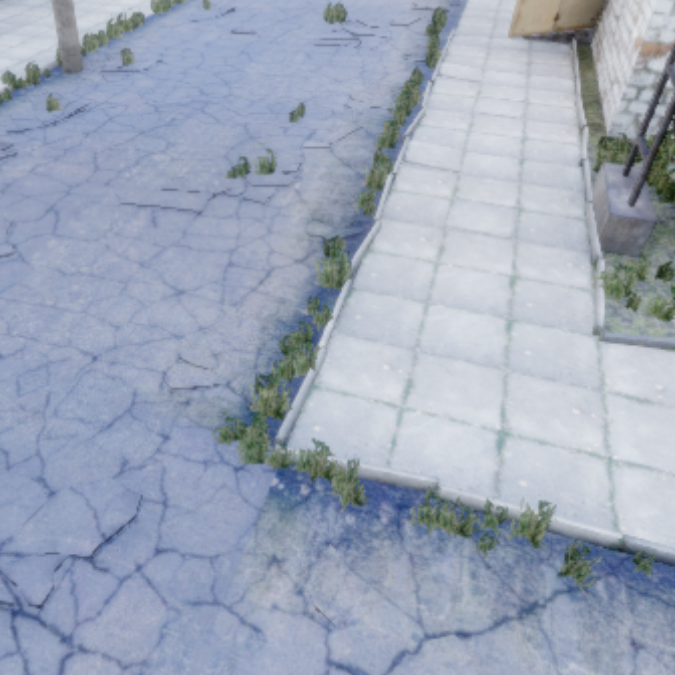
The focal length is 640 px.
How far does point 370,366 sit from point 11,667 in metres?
4.64

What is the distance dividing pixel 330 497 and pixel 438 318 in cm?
316

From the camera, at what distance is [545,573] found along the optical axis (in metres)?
5.73

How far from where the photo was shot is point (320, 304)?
8.36m

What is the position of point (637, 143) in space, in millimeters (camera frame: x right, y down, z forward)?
(4189, -2790, 10124)

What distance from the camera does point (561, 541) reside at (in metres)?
6.00

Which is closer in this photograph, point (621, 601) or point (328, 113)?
point (621, 601)

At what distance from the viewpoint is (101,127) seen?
12.3 meters

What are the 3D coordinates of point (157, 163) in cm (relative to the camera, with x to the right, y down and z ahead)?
(-328, -313, 1119)

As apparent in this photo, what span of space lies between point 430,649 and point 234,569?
64.4 inches

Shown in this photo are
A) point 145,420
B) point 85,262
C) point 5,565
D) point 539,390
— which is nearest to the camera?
point 5,565

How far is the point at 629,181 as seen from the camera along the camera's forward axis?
10419 mm

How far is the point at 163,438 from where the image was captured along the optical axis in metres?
6.33

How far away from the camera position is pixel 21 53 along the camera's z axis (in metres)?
15.7

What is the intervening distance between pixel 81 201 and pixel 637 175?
862cm

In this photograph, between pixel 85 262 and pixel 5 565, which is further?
pixel 85 262

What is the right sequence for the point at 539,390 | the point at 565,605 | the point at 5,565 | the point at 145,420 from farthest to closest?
the point at 539,390 > the point at 145,420 > the point at 565,605 > the point at 5,565

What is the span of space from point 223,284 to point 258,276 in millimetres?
501

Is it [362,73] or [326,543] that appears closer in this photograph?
[326,543]

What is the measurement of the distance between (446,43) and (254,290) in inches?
475

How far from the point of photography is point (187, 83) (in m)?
14.5

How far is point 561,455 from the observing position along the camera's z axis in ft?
22.3

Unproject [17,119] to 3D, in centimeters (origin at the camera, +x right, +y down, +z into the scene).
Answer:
(-655, -445, 1219)
